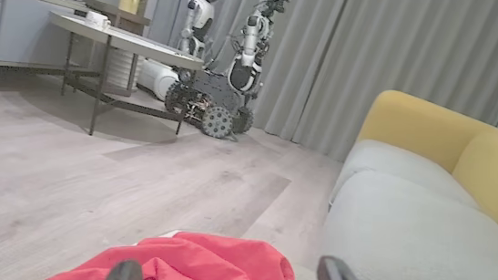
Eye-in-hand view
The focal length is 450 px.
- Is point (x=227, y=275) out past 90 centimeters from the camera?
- no
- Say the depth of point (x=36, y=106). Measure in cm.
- 223.8 centimeters
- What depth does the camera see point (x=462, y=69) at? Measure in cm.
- 358.9 centimeters
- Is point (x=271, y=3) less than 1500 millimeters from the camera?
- no
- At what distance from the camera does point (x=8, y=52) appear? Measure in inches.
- 87.3 inches
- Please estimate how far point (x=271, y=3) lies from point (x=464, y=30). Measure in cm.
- 153.1 centimeters
